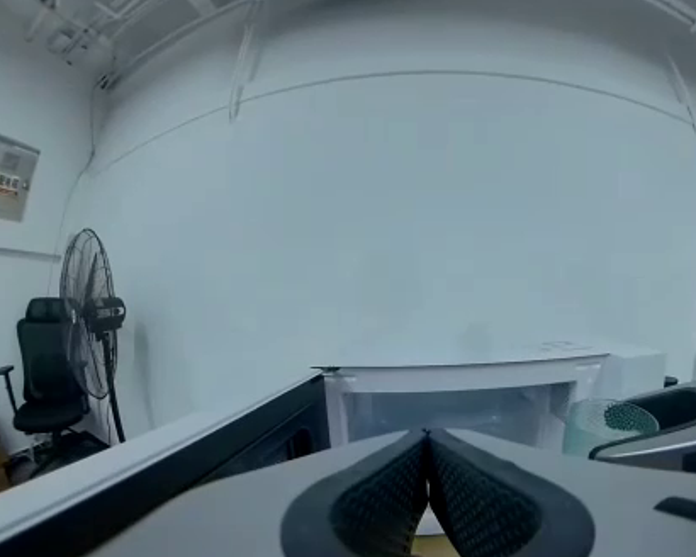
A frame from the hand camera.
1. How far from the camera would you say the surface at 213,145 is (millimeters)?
About 1257 mm.
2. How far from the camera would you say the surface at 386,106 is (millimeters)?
About 1021 mm.
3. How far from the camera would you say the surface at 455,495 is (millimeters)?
About 68 mm.
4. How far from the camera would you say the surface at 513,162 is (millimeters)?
About 842 mm.
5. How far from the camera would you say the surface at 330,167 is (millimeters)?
About 1052 mm.
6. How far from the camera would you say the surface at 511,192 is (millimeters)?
About 833 mm.
